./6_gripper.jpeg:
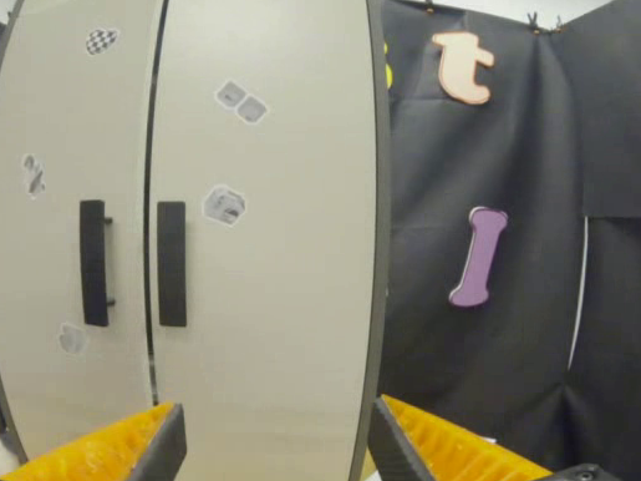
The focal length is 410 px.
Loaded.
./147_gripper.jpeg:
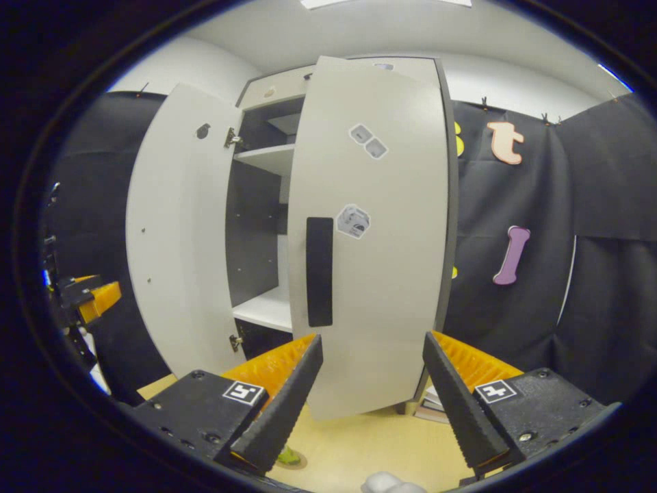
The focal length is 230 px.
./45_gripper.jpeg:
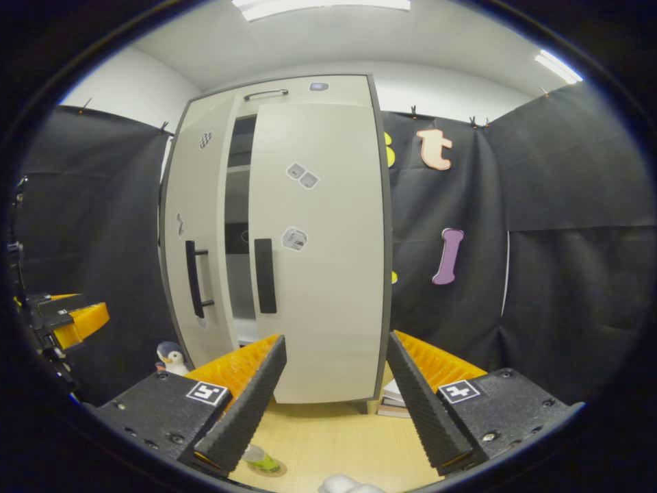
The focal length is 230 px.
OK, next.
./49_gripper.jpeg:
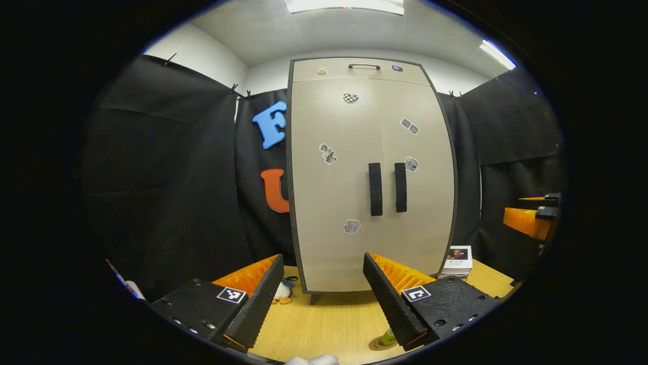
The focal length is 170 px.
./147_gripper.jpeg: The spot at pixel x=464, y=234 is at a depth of 786 millimetres.
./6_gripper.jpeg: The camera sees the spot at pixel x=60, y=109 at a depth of 388 millimetres.
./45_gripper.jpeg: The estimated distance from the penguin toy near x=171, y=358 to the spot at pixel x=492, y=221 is 1505 millimetres.
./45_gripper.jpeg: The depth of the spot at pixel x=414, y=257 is 945 millimetres.
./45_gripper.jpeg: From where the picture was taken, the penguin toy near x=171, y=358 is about 472 millimetres away.
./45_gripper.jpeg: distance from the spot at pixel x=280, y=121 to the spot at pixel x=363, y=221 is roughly 306 millimetres
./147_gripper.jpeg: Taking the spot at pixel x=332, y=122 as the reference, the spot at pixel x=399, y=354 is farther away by 69 millimetres.
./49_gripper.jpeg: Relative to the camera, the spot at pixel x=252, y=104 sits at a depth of 924 millimetres.
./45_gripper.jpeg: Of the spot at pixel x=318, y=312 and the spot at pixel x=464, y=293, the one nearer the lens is the spot at pixel x=318, y=312.
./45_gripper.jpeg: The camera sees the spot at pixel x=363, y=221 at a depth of 402 millimetres.
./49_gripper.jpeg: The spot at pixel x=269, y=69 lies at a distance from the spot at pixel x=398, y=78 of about 1506 millimetres.
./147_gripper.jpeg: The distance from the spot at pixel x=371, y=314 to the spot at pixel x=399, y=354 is 124 millimetres.
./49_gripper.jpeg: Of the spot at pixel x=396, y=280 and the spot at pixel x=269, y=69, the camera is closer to the spot at pixel x=396, y=280.
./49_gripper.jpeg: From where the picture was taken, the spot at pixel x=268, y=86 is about 1125 millimetres away.
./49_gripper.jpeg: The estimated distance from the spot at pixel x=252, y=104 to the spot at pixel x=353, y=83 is 916 millimetres.
